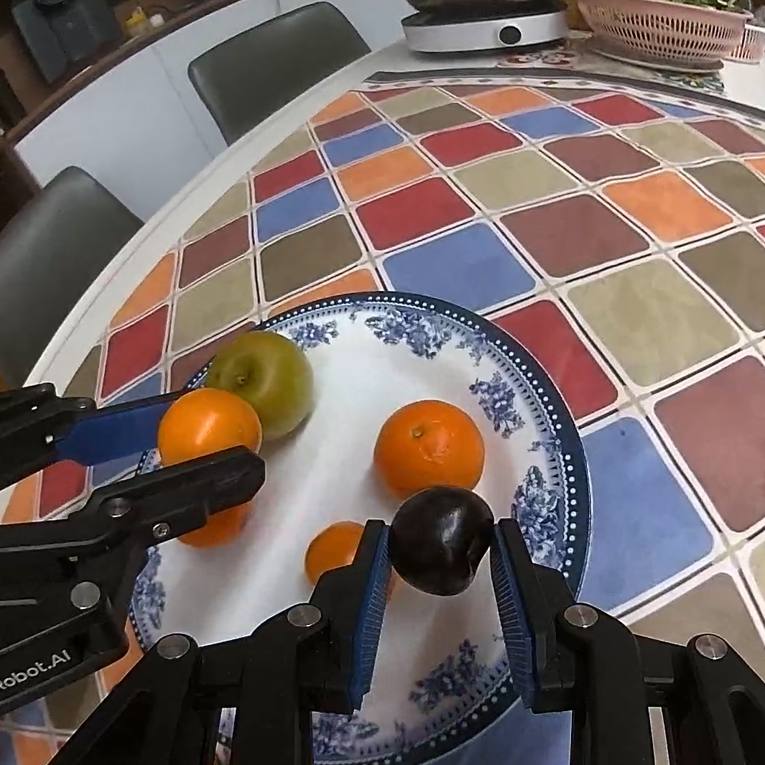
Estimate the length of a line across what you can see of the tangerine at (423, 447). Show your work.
Real span ≈ 3.9 cm
Edges: (373, 454), (482, 440)
Span in pixels = √((482 − 373)² + (454 − 440)²) = 110 px
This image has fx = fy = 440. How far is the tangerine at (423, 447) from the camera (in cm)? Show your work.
Depth = focal length × real span ÷ span in pixels = 440 × 3.9 ÷ 110 = 15.6 cm
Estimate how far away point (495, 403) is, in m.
0.176
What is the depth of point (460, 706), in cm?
12.0
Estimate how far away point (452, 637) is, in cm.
13.7
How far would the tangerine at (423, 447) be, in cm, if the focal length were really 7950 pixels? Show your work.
Depth = focal length × real span ÷ span in pixels = 7950 × 3.9 ÷ 110 = 281.9 cm
